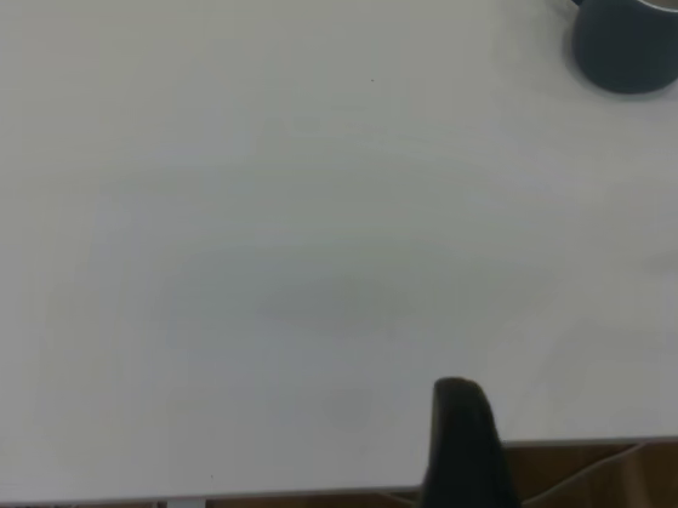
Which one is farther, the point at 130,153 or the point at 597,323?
the point at 130,153

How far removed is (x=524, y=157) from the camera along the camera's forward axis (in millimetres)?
547

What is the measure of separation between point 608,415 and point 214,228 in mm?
286

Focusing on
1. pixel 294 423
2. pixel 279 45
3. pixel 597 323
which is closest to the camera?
pixel 294 423

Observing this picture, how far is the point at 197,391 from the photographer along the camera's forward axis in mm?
468

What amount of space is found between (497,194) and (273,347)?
19.4cm

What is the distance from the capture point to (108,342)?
0.48 meters

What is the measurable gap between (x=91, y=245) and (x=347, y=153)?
0.628ft

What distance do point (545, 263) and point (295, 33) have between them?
0.877ft

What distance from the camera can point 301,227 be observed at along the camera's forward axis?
0.52 m

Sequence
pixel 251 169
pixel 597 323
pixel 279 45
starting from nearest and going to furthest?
pixel 597 323 → pixel 251 169 → pixel 279 45

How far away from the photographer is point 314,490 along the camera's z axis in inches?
17.52

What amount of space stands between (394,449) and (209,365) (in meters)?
0.13

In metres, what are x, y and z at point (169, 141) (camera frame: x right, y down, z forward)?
(-0.125, -0.083, 0.548)

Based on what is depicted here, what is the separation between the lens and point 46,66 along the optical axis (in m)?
0.58

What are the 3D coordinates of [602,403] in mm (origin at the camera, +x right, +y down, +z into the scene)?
(165, 94, 467)

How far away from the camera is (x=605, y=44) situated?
0.54 metres

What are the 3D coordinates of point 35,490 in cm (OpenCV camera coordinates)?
(-17.9, 14.0, 44.2)

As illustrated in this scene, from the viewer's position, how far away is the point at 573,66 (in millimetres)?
584

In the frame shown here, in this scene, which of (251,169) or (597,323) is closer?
(597,323)

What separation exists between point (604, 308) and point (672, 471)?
37.98 inches

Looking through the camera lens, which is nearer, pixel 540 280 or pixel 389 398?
pixel 389 398

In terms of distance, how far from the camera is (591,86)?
57.6 cm
